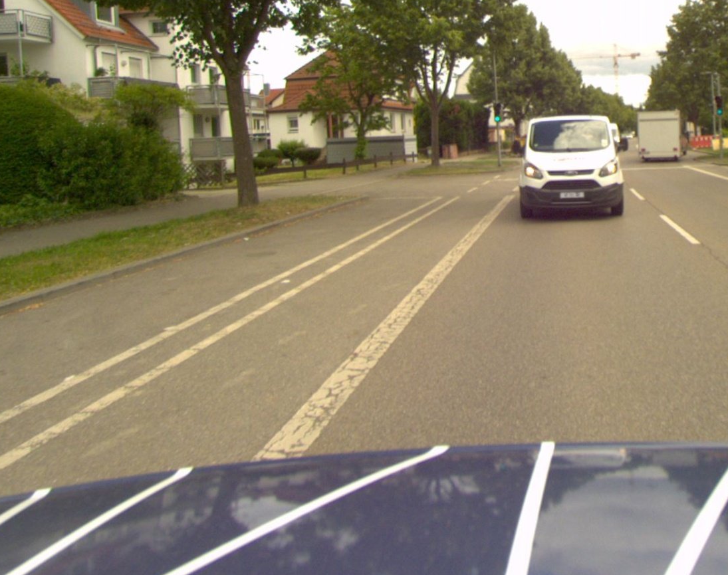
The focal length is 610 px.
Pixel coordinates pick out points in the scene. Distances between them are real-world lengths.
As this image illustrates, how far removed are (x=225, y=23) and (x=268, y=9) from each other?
954mm

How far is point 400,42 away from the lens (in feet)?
81.3

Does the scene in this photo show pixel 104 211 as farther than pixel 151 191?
No

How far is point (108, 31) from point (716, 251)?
30176mm

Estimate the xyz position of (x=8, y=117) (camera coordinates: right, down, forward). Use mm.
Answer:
(-6787, -3579, 14337)

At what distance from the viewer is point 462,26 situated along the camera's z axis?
2478cm

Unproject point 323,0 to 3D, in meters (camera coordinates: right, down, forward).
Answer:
(-1.00, -6.69, 14.19)

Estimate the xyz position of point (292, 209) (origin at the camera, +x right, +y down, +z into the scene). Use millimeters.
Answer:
(-1474, -1828, 15107)

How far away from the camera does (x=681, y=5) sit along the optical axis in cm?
2949

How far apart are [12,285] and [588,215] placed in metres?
8.98

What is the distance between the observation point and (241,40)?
1270cm

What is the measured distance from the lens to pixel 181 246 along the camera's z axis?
35.8ft

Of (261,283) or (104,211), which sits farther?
(104,211)

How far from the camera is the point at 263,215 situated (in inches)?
524

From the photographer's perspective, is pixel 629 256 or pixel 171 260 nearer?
pixel 629 256

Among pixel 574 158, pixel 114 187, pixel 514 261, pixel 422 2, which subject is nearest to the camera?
pixel 514 261

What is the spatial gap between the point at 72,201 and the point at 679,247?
11822 mm

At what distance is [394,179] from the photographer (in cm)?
2566

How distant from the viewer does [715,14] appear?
26.5 meters

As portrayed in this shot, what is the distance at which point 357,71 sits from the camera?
102ft

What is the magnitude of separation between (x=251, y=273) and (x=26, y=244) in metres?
5.06

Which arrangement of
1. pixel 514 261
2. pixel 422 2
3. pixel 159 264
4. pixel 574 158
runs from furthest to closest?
pixel 422 2
pixel 574 158
pixel 159 264
pixel 514 261

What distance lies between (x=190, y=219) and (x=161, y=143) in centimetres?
248
